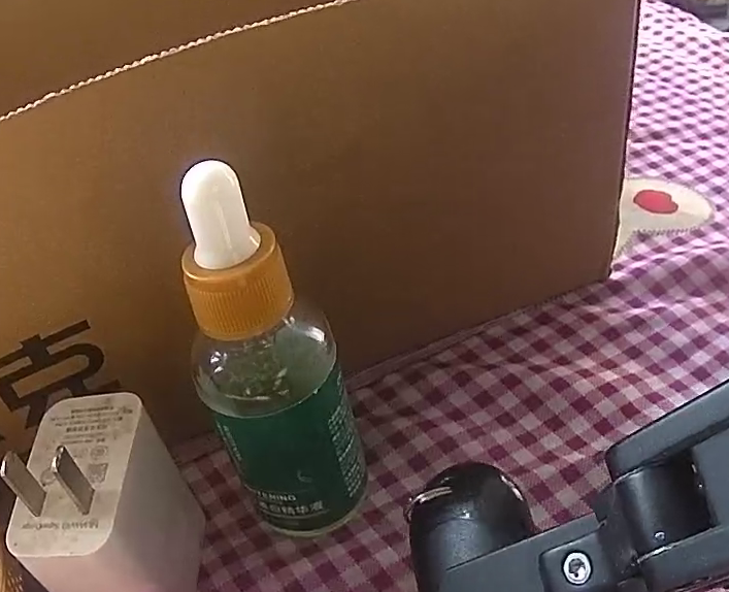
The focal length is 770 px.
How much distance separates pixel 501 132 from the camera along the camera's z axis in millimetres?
189

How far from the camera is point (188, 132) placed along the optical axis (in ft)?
0.53

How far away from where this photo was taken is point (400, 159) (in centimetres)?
18.4

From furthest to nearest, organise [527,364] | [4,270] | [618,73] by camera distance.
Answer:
[527,364] > [618,73] > [4,270]

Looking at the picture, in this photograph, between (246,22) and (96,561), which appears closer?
(96,561)

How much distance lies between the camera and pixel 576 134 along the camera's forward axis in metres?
0.20

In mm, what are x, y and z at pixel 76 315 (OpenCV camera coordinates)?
(-69, 2, 176)

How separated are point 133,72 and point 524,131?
0.10 metres

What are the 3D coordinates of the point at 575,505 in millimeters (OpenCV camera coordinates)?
(51, 51, 179)

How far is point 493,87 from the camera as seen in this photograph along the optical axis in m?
0.18

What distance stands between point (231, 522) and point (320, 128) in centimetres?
10.0

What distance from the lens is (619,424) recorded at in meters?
0.20

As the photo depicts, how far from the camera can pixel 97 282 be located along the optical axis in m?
0.17

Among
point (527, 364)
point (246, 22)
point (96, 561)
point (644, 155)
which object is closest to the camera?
point (96, 561)

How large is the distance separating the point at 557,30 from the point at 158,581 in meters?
0.16

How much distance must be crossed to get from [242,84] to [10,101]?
229 millimetres

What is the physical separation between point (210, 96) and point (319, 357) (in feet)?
0.20

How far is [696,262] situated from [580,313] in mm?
45

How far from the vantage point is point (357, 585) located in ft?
0.56

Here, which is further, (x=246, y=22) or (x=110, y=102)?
(x=246, y=22)

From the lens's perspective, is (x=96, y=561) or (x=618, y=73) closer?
(x=96, y=561)

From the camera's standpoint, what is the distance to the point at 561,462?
18.9 centimetres

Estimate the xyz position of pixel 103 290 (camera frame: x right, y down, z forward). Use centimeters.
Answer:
(-6.2, -0.3, 17.5)
